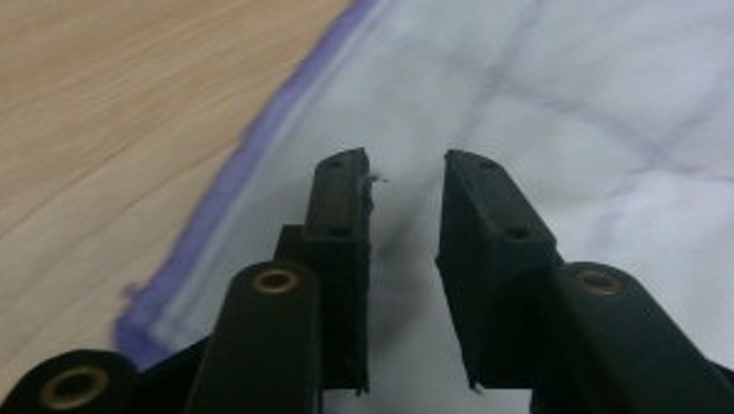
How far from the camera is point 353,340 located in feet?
0.26

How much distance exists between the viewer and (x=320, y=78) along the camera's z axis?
0.14 m

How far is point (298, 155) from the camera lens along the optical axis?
0.424 feet

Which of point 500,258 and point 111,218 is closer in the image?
point 500,258

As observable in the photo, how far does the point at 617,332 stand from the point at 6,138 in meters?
0.14

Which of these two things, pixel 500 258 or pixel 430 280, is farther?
pixel 430 280

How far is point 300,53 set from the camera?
13.9 cm

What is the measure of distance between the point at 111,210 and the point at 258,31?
0.06 metres

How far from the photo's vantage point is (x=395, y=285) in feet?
0.39

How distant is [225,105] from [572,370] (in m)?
0.10

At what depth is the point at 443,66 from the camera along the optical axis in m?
0.14

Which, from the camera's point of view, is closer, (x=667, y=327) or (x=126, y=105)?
(x=667, y=327)

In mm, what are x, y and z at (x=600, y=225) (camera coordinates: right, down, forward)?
(54, 4, 128)

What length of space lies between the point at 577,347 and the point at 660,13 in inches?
4.96

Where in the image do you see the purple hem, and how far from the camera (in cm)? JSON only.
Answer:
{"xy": [238, 180], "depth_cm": 12.6}

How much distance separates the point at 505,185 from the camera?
89 millimetres

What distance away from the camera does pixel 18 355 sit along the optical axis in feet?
0.36

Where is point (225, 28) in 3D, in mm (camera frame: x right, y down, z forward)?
(-37, -47, 141)
